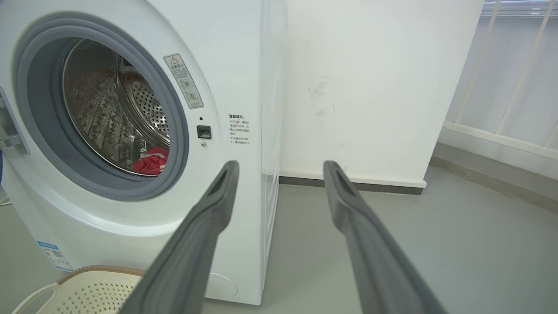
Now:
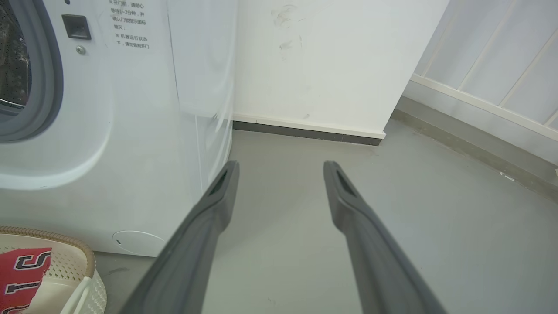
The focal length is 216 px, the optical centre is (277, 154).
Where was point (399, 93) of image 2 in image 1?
[434, 142]
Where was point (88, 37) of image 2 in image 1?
[209, 137]
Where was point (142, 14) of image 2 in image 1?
[247, 126]
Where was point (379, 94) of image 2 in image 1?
[412, 146]
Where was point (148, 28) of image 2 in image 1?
[249, 133]
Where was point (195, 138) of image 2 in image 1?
[264, 195]
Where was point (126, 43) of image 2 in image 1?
[235, 142]
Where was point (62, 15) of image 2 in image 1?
[197, 126]
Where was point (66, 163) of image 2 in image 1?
[173, 215]
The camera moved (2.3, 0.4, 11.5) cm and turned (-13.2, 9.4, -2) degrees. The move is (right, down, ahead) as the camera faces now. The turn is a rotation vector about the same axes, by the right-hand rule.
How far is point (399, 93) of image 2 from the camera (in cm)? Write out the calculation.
Same point in image 1: (434, 142)
Lens distortion: small
Corrected for the turn = (434, 142) rotated by (13.2, -9.4, 2) degrees = (391, 99)
Disparity in x = 391 - 399 = -8 px, too small to triangulate
Depth ~ 87.7 cm
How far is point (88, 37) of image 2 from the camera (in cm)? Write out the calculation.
Same point in image 1: (209, 137)
Lens distortion: too large to triangulate
Depth ~ 21.0 cm
